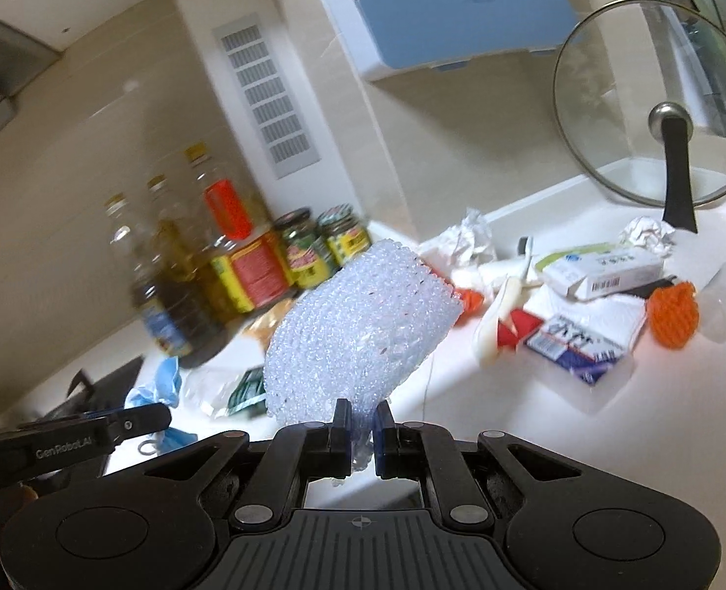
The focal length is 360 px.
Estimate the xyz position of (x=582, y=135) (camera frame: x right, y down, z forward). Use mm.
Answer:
(338, -251, 457)

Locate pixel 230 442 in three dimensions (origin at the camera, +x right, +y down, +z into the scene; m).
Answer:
(-0.033, 0.036, 0.082)

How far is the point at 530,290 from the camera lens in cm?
34.5

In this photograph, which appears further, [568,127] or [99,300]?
[99,300]

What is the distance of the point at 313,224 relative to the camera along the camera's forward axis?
0.561m

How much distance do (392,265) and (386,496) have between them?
0.189 m

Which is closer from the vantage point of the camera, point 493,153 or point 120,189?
point 493,153

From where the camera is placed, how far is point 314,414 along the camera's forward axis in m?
0.141

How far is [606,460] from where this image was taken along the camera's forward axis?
184 mm

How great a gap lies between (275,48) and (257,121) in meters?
0.135

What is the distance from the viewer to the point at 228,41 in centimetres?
47.3

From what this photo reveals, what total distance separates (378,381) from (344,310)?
3.7 cm

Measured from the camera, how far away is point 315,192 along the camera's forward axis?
0.606 metres

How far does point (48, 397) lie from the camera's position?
22.89 inches

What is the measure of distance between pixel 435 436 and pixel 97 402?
0.677 m

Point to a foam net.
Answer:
[356, 324]

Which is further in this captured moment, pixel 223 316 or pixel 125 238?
pixel 223 316

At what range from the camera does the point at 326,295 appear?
167 millimetres
